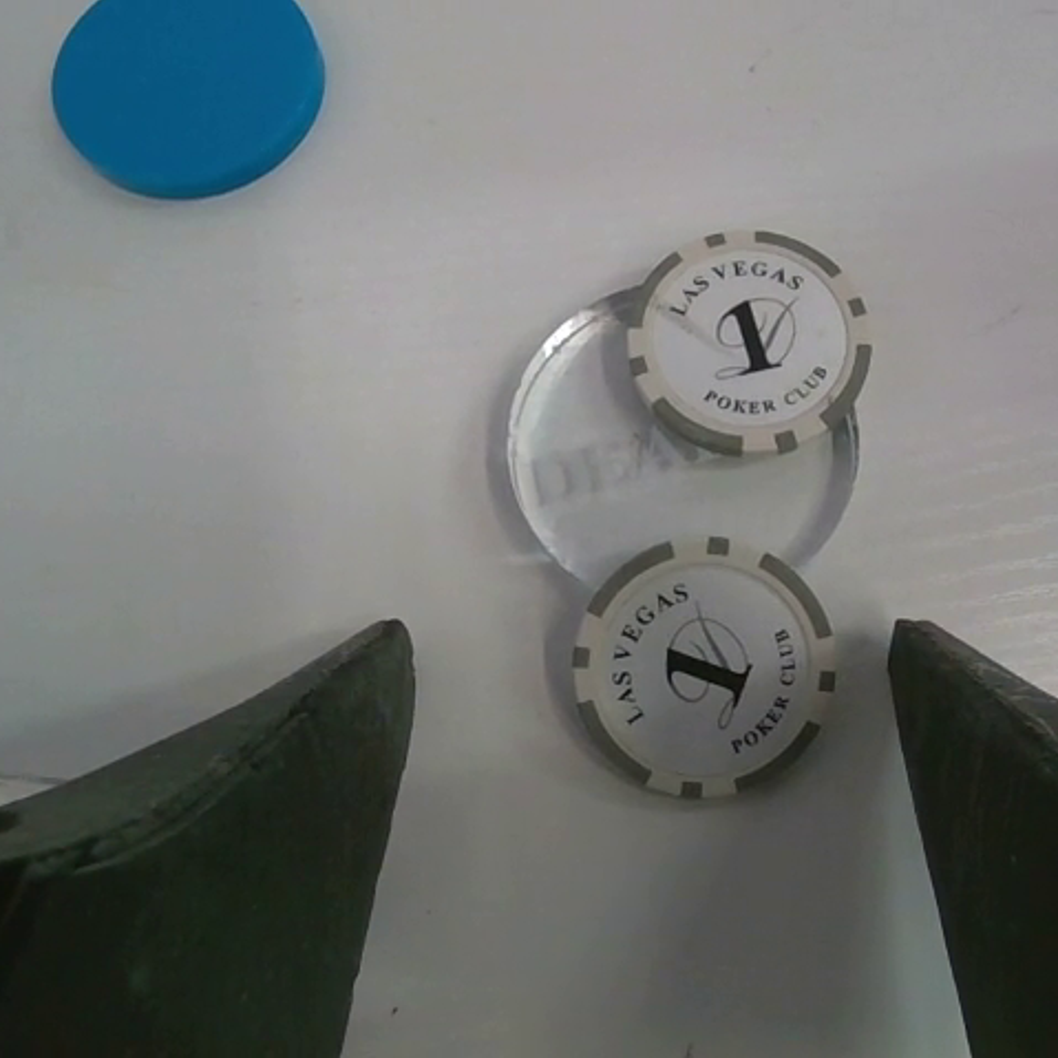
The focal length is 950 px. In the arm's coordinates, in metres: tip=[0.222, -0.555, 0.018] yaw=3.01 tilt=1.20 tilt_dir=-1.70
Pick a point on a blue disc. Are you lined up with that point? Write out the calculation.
Blue disc: at (186, 73)
Going straight down, the gripper lands at: (653, 644)
Gap right in the image ≈ -0.089 m
Gap up in the image ≈ 0.111 m
Image right, in the arm's axes = (cos(yaw), sin(yaw)) = (cos(3.01), sin(3.01)) = (-0.991, 0.131)
Image up, in the arm's axes = (-sin(yaw), cos(yaw)) = (-0.131, -0.991)
Move = gap right · image right + gap up · image up = -0.089 · (-0.991, 0.131) + 0.111 · (-0.131, -0.991) = (0.074, -0.122) m
Target = tip + move = (0.222, -0.555) + (0.074, -0.122) = (0.296, -0.677) m
Distance to move = √(0.074² + (-0.122)²) = 0.143 m
Lined up (within 0.02 m)? 0.143 ≥ 0.02, so no
